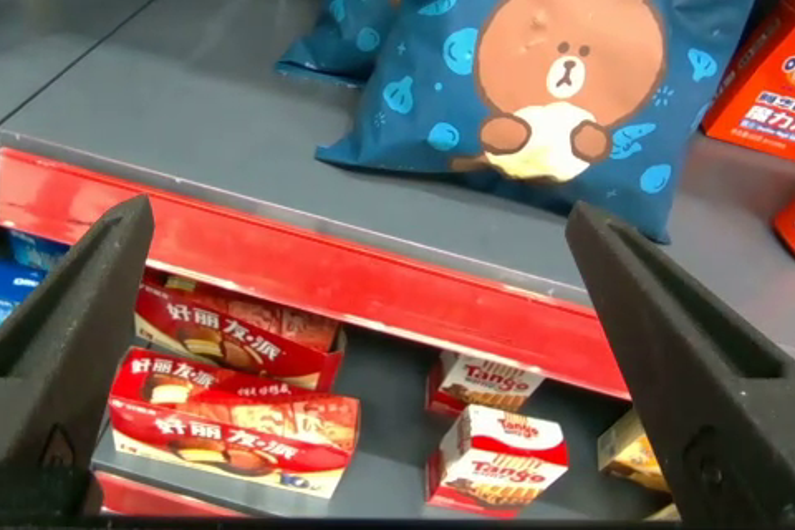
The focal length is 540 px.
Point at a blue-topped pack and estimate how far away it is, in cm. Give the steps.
Location: (539, 91)
Endpoints: (399, 11), (717, 86)
Apparent span = √((717 − 399)² + (86 − 11)²) = 327 px
True span ≈ 15.4 cm
Depth = focal length × true span / apparent span = 540 × 15.4 / 327 = 25.4 cm
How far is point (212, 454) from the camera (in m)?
0.513
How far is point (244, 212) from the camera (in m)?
0.263
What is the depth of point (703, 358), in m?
0.077
